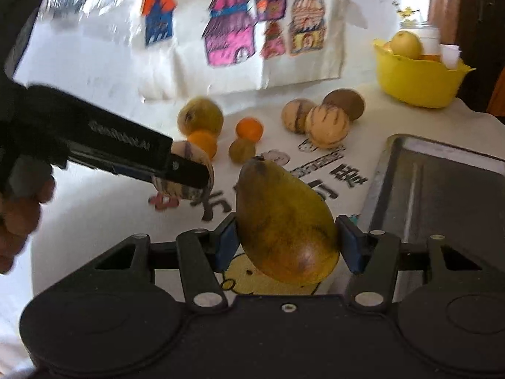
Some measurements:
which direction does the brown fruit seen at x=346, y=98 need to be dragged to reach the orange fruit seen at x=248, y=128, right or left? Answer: Left.
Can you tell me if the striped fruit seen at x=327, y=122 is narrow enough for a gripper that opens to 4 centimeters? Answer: No.
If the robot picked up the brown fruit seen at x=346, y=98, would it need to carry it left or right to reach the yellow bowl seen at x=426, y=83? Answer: Right.
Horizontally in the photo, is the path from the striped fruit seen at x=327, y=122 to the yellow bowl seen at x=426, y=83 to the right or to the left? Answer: Right.
